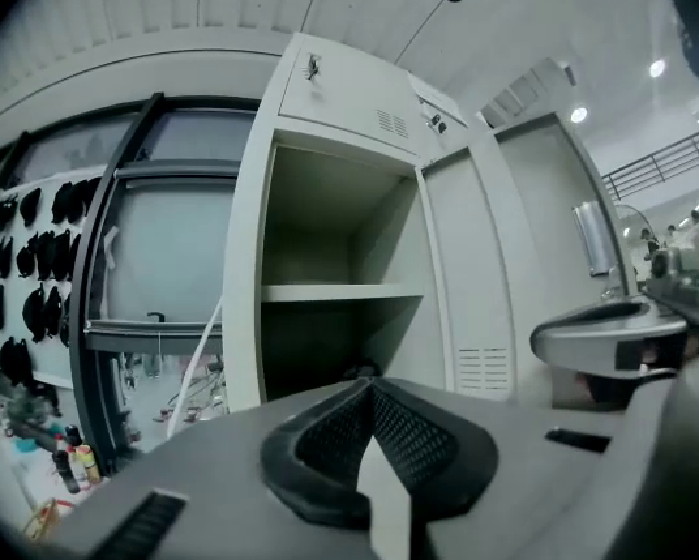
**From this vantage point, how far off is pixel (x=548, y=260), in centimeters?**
17.0 centimeters.

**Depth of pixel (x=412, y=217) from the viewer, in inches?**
13.5 inches.

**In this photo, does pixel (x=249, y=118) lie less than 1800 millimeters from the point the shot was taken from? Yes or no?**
Yes.

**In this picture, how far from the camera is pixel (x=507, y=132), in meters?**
0.194 meters.

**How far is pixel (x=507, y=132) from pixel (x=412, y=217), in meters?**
0.213 meters.

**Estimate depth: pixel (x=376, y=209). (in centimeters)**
47.1 centimeters.

